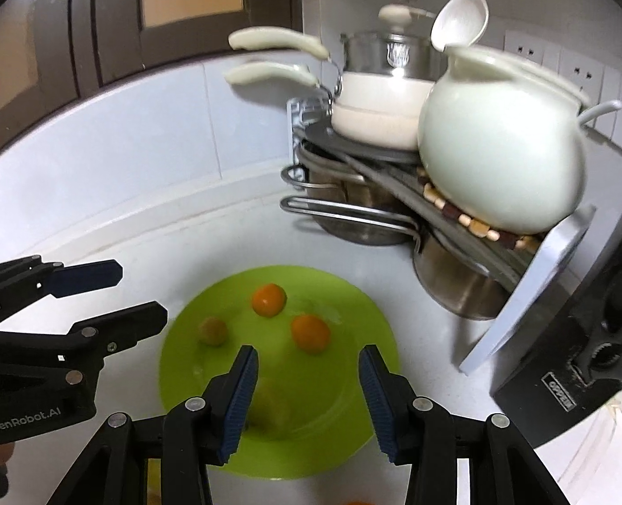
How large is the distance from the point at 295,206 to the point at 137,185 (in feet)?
0.917

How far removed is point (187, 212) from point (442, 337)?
42.2 centimetres

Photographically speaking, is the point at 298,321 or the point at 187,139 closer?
the point at 298,321

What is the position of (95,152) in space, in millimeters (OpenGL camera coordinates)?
(-332, 166, -310)

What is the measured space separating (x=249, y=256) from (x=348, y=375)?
206mm

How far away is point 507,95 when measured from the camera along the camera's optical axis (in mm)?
117

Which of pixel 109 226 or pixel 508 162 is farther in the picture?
pixel 109 226

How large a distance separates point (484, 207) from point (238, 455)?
26.0 centimetres

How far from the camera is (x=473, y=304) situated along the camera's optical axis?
0.259 m

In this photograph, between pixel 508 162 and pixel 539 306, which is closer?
pixel 508 162

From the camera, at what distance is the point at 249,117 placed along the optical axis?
1.306 ft

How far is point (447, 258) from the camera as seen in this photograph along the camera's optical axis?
0.846 ft

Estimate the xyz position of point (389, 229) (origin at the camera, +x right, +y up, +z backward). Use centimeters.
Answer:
(8.8, 2.7, -29.9)

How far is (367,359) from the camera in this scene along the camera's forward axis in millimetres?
95

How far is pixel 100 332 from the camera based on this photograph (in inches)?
3.57

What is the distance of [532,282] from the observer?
128mm

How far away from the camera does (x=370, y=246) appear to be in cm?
37.4

